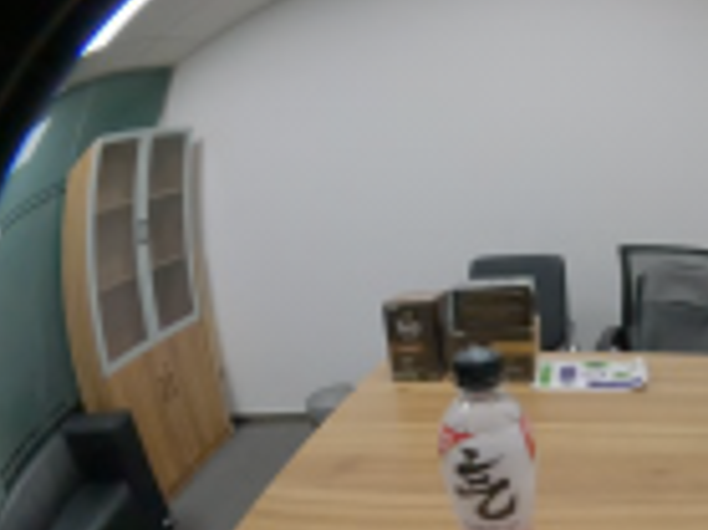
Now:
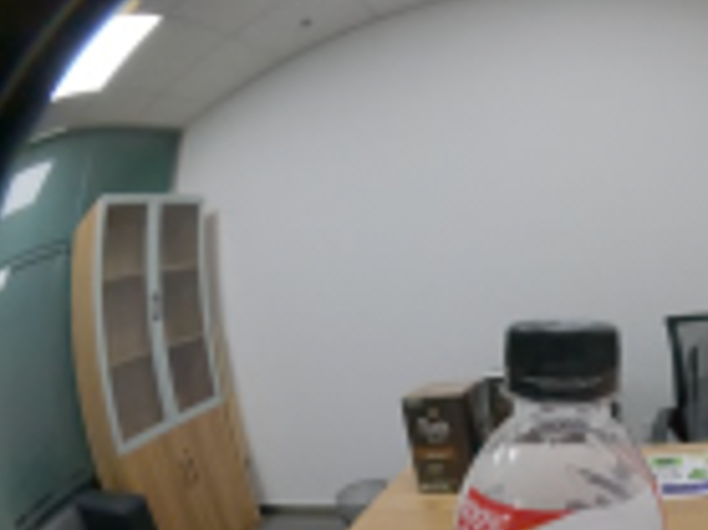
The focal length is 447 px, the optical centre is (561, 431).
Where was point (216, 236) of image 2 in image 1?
[201, 163]
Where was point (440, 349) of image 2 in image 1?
[409, 263]
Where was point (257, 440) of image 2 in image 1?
[231, 352]
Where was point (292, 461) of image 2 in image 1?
[264, 370]
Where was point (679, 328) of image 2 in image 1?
[631, 256]
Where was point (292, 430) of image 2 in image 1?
[265, 341]
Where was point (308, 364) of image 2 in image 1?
[283, 278]
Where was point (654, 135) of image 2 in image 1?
[628, 79]
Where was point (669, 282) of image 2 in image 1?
[628, 214]
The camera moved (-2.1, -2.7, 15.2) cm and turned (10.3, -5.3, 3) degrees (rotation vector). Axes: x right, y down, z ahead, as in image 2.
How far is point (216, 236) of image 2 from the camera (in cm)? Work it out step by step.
Same point in image 1: (201, 163)
Lens distortion: too large to triangulate
Estimated depth ≈ 163.6 cm
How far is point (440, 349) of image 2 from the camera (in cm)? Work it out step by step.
Same point in image 1: (409, 263)
Lens distortion: too large to triangulate
Estimated depth ≈ 179.3 cm
